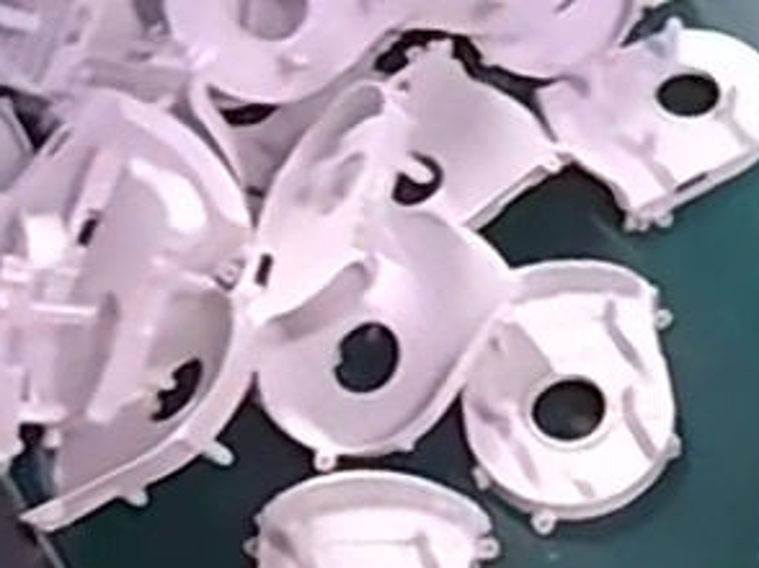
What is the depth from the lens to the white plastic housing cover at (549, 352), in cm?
45.9
